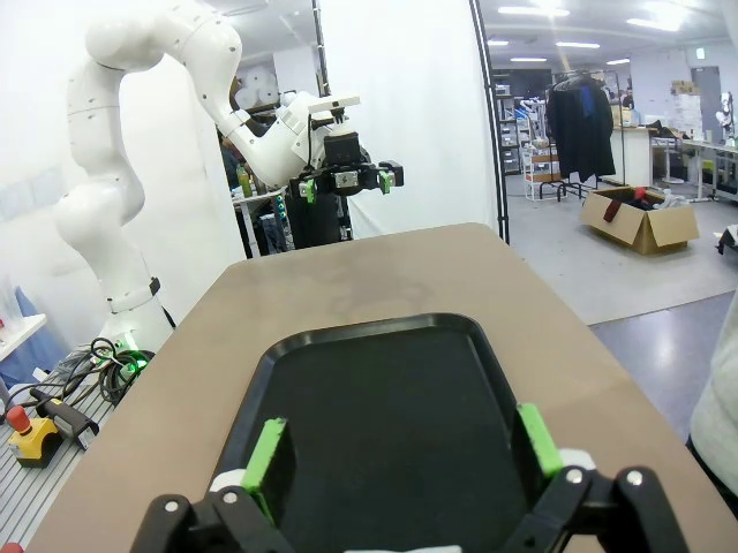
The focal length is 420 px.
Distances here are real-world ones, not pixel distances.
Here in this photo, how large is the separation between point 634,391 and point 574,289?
7.510 ft

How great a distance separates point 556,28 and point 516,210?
3168 millimetres

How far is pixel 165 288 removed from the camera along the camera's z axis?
5.790ft

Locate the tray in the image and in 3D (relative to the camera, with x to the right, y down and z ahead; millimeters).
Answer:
(381,391), at (12, 105, 413)

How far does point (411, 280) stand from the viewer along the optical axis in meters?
0.662

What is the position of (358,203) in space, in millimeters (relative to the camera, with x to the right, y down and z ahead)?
(-65, -488, 2323)

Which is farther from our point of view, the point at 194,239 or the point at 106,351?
the point at 194,239

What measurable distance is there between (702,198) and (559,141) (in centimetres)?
206.2

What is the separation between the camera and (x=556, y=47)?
4.989 m

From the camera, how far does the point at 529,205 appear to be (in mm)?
4264

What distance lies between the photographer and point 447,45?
2.017 metres

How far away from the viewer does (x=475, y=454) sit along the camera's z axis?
311 millimetres

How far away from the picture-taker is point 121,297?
696 millimetres

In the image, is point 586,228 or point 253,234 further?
point 586,228

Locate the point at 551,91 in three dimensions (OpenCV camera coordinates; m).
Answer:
(1.958, -2.119, 3.788)

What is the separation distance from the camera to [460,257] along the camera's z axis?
28.64 inches

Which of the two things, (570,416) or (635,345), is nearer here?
(570,416)

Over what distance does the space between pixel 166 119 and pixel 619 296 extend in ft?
8.434
